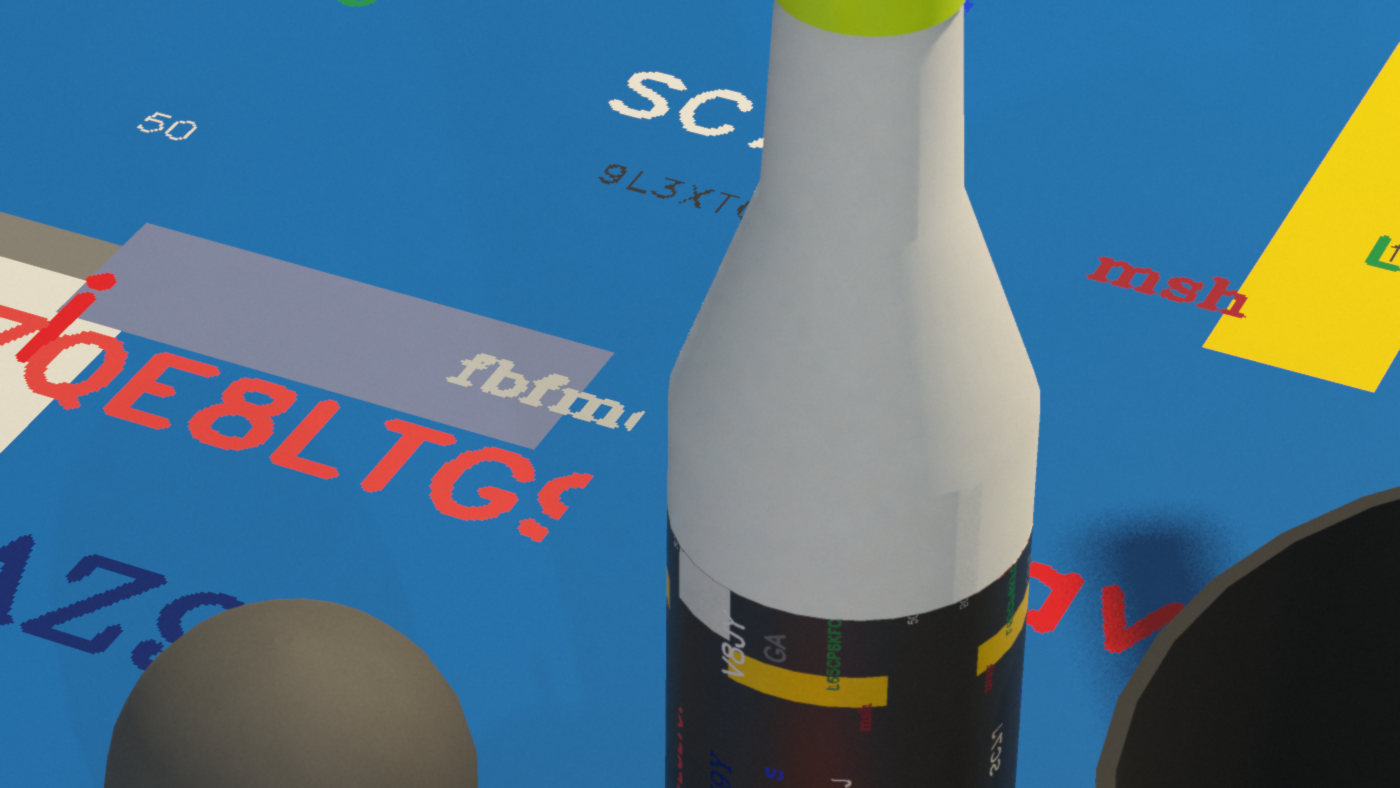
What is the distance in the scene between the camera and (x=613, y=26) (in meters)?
1.080

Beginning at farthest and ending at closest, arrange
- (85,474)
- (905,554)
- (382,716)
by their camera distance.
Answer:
(85,474)
(382,716)
(905,554)

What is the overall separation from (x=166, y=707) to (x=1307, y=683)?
0.197 meters

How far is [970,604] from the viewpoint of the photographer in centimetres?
71.9

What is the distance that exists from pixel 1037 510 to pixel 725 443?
23.1cm

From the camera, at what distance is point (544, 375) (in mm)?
963

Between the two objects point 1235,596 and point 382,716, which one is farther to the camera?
point 382,716

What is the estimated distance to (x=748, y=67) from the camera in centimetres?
106.6

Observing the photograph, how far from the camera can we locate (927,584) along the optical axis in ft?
2.335

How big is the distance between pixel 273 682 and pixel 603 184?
271 millimetres

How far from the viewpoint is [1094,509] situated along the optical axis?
3.041 feet

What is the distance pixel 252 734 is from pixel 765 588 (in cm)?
10.9

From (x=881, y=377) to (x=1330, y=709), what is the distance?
116 millimetres

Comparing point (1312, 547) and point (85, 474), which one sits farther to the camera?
point (85, 474)

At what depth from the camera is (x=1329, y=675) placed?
0.754 metres

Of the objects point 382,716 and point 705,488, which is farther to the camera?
point 382,716

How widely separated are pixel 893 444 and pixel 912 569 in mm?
23

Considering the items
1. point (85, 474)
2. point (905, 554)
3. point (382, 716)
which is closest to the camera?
point (905, 554)

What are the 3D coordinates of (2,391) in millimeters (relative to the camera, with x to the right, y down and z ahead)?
(-149, -1, 957)

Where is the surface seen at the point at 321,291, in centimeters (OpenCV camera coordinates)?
(-8.3, -2.3, 98.8)

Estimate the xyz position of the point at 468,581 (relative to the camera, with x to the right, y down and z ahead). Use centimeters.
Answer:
(-4.7, 3.8, 90.6)

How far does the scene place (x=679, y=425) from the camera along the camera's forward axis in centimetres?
71.6

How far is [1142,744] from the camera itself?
707mm
